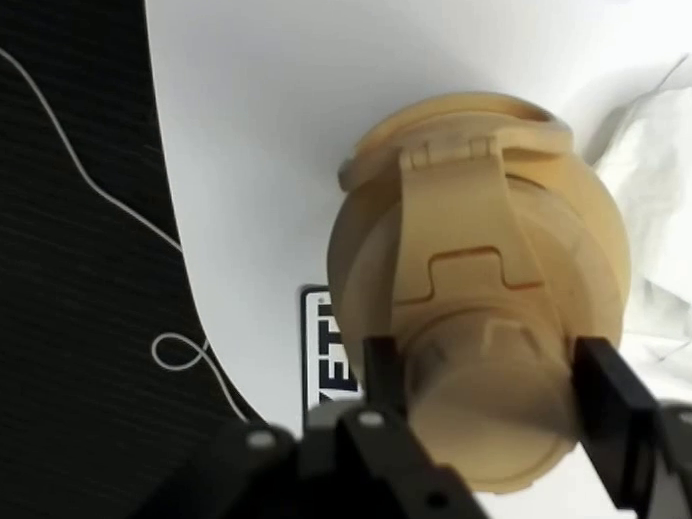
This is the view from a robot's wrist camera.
* **estimated depth of the small round tan lid seen at (488,431):** 16 cm.
* **the small round tan lid seen at (488,431) / the point at (499,39) distance:** 27 cm.
* **the point at (660,241) z distance from camera:** 35 cm.
